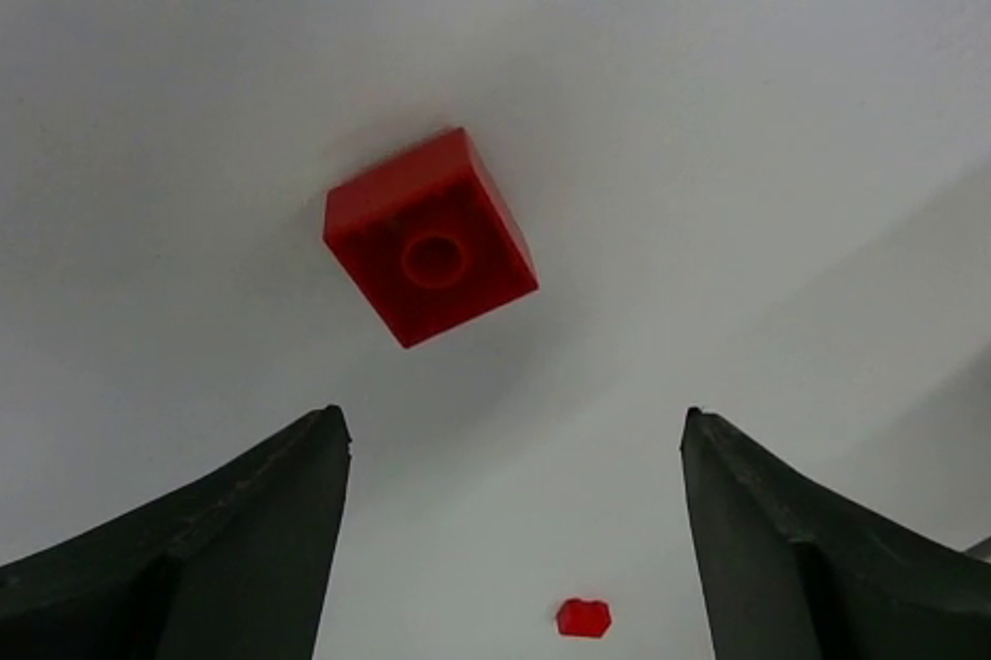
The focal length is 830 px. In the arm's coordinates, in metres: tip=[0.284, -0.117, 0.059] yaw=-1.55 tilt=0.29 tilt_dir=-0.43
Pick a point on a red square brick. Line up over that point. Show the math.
Red square brick: at (421, 228)
Where the gripper would land: (495, 324)
Offset right in the picture ≈ -0.013 m
Offset up in the picture ≈ 0.024 m
Picture right, in the arm's axes = (cos(yaw), sin(yaw)) = (cos(-1.55), sin(-1.55)) = (0.021, -1.000)
Picture up, in the arm's axes = (-sin(yaw), cos(yaw)) = (1.000, 0.021)
Move = offset right · picture right + offset up · picture up = -0.013 · (0.021, -1.000) + 0.024 · (1.000, 0.021) = (0.024, 0.014) m
New position = tip + move = (0.284, -0.117) + (0.024, 0.014) = (0.308, -0.103) m
Length of the move = √(0.024² + 0.014²) = 0.028 m
Lined up before moving (within 0.02 m)? 0.028 ≥ 0.02, so no
